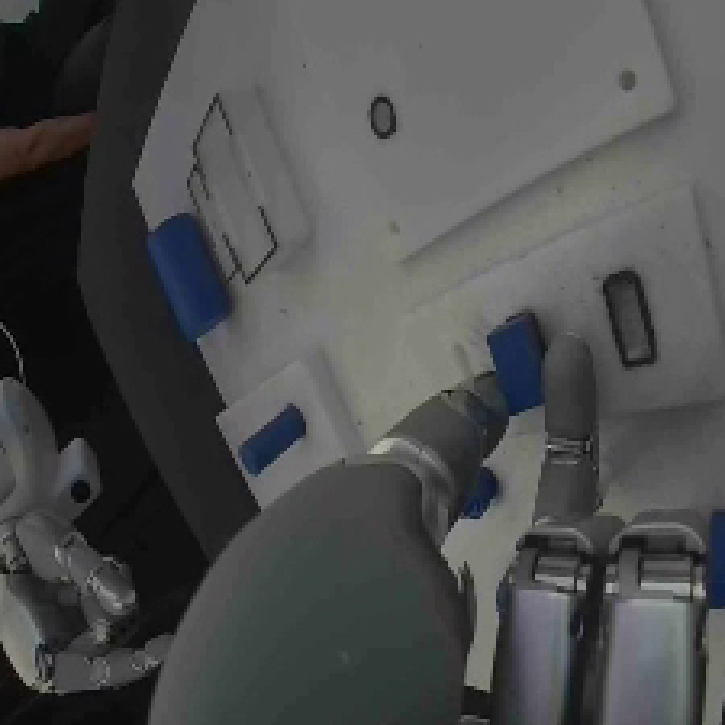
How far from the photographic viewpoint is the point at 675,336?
4.10 inches

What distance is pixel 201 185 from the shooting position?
24.4 cm

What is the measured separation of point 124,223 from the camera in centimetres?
42.7

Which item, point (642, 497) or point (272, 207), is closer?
point (642, 497)

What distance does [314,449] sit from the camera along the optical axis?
0.260 metres

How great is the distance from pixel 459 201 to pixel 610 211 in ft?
0.160

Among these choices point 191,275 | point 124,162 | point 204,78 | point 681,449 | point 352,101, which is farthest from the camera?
point 124,162

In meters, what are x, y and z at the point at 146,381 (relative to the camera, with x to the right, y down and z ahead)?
(-0.273, 0.010, 0.540)

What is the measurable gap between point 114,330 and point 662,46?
25.07 inches

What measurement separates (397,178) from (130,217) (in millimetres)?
353

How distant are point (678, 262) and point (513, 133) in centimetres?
5.6

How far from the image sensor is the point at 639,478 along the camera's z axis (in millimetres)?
135

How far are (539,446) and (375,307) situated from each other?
0.087 metres

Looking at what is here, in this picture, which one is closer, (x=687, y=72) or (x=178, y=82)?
(x=687, y=72)

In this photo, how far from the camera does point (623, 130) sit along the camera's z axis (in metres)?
0.098

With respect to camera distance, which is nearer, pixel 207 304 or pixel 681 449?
pixel 681 449

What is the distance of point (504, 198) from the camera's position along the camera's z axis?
0.139 meters

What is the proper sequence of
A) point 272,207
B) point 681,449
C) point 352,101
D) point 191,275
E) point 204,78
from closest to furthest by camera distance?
1. point 681,449
2. point 352,101
3. point 272,207
4. point 204,78
5. point 191,275

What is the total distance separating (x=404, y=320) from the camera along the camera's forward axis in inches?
7.06

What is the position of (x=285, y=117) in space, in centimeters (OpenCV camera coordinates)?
(-3.9, -9.1, 20.2)

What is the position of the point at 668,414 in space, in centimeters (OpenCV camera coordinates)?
(9.8, 1.0, 12.0)

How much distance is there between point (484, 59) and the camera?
120mm

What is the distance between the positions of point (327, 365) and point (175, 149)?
0.165m
